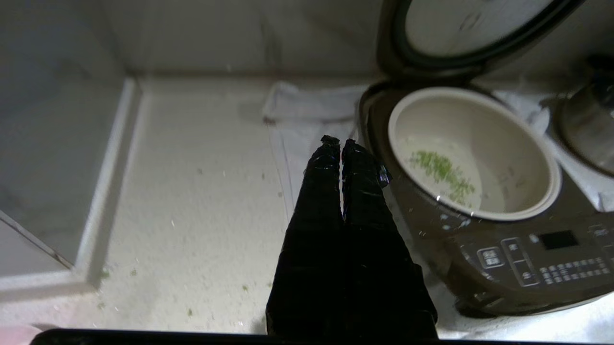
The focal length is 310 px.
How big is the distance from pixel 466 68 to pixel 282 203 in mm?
369

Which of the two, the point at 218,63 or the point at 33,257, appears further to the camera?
the point at 218,63

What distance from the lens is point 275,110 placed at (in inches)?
24.85

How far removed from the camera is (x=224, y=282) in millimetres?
446

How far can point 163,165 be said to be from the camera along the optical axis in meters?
0.56

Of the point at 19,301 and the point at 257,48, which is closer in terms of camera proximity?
the point at 19,301

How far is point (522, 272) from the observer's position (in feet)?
0.99

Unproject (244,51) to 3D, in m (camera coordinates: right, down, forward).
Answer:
(-0.131, -0.259, 0.643)

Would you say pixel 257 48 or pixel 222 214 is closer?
pixel 222 214

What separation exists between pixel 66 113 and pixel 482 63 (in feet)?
1.96

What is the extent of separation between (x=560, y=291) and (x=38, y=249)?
21.46 inches

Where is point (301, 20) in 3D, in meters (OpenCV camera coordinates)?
(-0.013, -0.308, 0.611)

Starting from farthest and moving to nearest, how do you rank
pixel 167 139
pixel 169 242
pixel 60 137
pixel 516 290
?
1. pixel 167 139
2. pixel 169 242
3. pixel 60 137
4. pixel 516 290

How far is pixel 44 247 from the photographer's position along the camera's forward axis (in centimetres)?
34.2

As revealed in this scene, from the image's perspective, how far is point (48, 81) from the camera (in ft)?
1.17

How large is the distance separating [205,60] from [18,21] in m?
0.35

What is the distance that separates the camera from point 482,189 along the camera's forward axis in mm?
523

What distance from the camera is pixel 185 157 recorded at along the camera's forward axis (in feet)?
1.88

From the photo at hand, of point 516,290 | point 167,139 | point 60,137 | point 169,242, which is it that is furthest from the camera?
point 167,139

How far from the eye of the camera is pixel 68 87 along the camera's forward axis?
39.7 centimetres

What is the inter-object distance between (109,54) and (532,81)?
98.4 cm

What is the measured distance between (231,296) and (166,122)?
14.74 inches

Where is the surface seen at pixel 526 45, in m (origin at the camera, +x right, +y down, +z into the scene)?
(0.324, -0.195, 0.457)
